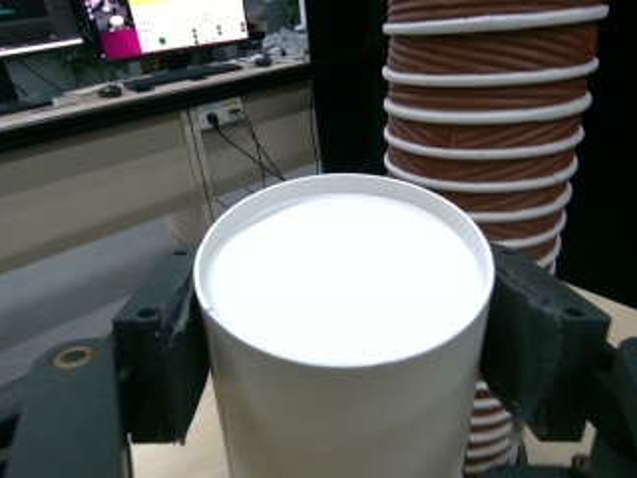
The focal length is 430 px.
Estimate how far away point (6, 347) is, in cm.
150.1
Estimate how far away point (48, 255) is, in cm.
135.9
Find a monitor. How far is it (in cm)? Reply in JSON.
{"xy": [140, 28], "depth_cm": 158.1}
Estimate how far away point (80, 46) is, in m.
1.558
